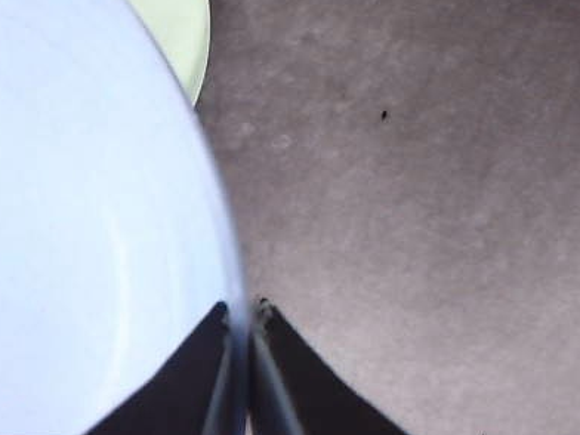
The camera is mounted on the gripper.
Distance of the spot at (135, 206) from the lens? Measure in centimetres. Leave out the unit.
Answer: 16.3
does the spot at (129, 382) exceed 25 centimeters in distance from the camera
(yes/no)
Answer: no
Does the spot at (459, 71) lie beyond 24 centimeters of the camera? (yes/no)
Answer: yes
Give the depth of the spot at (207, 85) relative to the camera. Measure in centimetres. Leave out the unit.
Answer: 37.7
